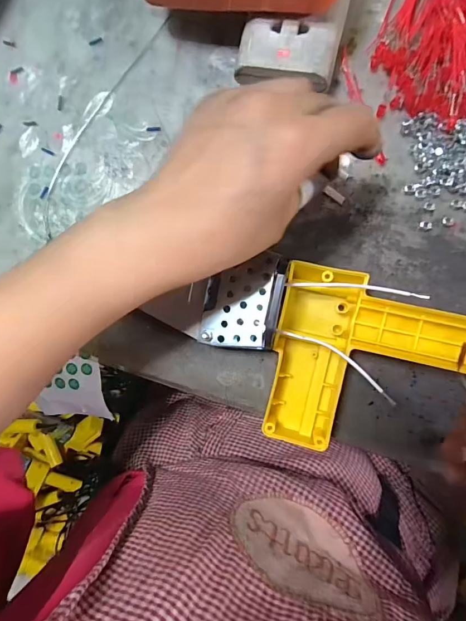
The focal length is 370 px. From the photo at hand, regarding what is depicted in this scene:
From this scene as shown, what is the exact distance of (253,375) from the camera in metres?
0.27

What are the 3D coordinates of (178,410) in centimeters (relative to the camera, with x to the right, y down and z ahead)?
(-6.5, 11.8, 41.4)

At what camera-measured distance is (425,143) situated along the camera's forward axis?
0.25 metres

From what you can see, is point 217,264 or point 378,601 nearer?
point 217,264

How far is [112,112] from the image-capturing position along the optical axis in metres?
0.28

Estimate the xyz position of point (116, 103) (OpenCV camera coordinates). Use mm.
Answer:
(-89, -154, 282)

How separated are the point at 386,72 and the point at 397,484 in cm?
38.5

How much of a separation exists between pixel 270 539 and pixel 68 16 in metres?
0.41

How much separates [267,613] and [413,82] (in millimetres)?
328

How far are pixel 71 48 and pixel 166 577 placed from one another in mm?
365

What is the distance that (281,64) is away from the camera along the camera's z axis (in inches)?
9.45

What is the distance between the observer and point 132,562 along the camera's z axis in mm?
193

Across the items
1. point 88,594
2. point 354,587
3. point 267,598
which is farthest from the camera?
point 354,587

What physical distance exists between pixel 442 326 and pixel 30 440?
103.5 centimetres

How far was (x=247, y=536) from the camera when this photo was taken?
23.0 centimetres

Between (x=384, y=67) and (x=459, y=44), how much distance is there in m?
0.04

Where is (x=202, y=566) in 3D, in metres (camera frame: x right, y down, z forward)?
(-0.018, 0.143, 0.196)

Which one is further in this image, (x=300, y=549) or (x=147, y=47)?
(x=147, y=47)

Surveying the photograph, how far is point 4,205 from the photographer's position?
0.955 feet

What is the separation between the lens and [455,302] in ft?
0.82

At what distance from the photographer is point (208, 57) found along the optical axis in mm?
275

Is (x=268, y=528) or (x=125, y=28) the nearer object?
(x=268, y=528)

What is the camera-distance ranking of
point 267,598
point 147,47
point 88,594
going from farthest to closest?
point 147,47, point 267,598, point 88,594
